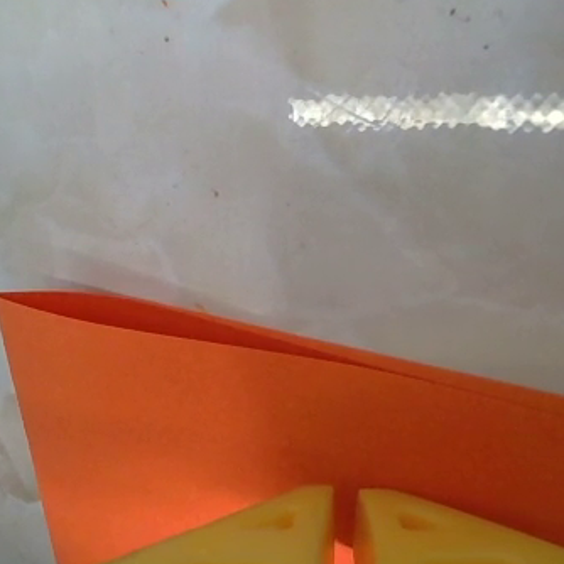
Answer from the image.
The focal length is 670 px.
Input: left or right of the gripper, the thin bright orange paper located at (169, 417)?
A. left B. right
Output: A
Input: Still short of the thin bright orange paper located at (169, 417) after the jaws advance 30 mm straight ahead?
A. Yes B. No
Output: B
